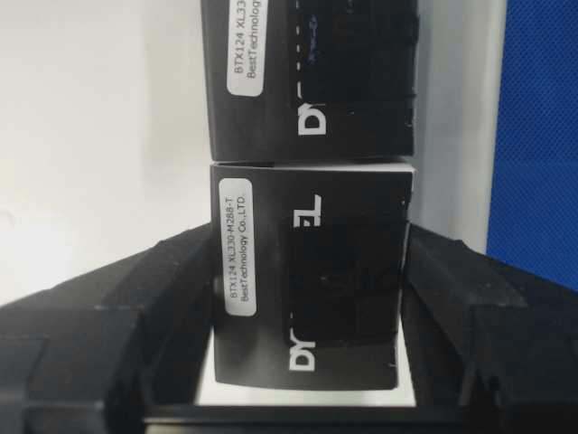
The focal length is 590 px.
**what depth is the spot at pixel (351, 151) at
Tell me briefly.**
I'd estimate 0.135 m.

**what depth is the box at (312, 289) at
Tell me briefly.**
I'd estimate 0.145 m.

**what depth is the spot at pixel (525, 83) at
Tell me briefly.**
I'd estimate 0.194 m.

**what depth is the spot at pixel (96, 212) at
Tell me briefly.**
I'd estimate 0.191 m.

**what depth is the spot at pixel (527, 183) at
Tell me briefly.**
I'd estimate 0.204 m.

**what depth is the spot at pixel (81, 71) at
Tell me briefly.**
I'd estimate 0.177 m.

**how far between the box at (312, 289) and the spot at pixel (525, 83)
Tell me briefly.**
About 0.108 m.

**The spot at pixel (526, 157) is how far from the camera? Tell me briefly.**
Looks like 0.201 m.

